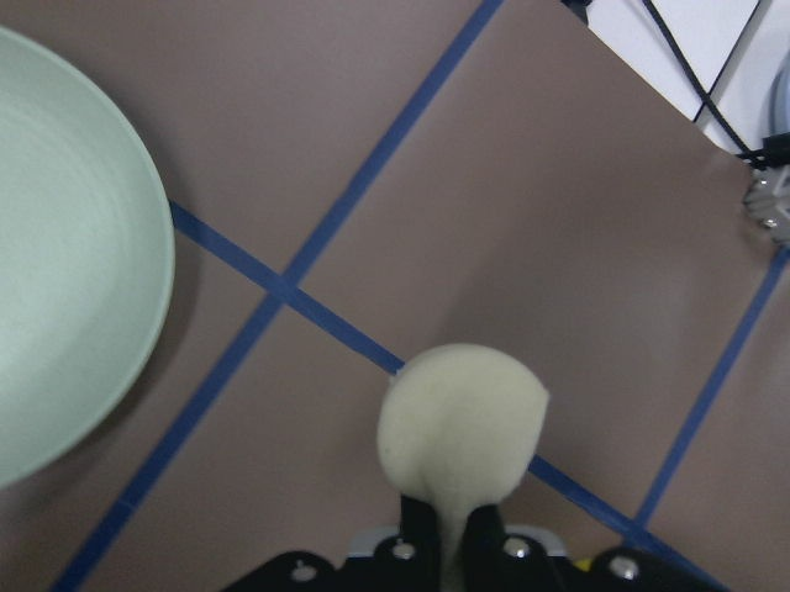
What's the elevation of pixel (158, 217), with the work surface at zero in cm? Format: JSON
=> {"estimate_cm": 2.4}
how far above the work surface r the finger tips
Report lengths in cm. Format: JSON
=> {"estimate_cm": 12.6}
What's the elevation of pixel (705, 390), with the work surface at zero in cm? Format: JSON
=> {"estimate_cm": 0.0}
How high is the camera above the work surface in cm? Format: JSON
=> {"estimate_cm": 28.0}
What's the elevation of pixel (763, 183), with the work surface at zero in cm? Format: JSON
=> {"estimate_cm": 1.5}
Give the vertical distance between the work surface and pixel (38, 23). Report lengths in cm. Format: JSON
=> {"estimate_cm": 0.0}
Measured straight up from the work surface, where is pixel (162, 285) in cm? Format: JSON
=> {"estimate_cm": 2.4}
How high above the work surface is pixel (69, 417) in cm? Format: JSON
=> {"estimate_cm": 1.7}
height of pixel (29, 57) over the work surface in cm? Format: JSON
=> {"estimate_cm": 2.3}
